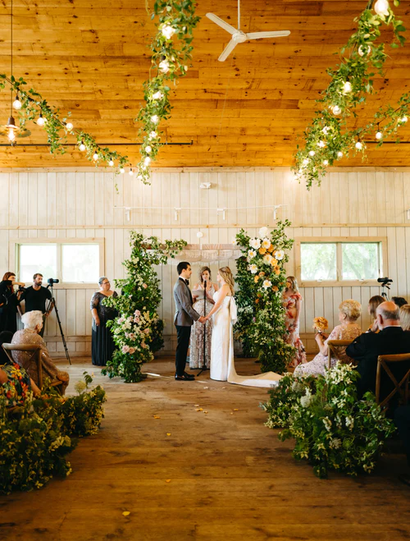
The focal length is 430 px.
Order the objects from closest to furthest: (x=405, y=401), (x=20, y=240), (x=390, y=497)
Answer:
1. (x=390, y=497)
2. (x=405, y=401)
3. (x=20, y=240)

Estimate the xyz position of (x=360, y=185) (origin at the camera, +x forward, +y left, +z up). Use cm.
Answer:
(878, -314, 173)

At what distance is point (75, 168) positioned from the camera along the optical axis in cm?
854

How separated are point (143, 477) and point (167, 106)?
3.43 metres

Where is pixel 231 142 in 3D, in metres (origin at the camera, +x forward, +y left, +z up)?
(8.00, -0.49, 2.36)

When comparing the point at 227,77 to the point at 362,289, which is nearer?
the point at 227,77

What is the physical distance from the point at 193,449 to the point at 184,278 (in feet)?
9.83

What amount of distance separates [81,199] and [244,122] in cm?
349

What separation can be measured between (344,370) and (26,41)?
5.53 meters

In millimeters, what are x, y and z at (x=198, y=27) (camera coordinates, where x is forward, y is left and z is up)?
(5430, 77, 3037)

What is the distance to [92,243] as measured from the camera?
8.59m

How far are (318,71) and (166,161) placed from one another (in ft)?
11.0

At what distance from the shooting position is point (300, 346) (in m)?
7.00

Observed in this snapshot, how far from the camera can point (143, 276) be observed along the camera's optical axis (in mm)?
6238

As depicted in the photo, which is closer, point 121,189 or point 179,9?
point 179,9

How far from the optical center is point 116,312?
24.5ft

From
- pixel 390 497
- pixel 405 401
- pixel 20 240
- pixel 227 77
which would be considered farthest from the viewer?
pixel 20 240

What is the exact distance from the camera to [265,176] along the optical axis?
873 centimetres

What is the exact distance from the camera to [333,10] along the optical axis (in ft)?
17.3

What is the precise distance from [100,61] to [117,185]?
9.78 ft

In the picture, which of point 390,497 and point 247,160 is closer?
point 390,497

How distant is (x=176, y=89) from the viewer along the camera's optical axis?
658cm

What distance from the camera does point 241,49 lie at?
5.84 meters
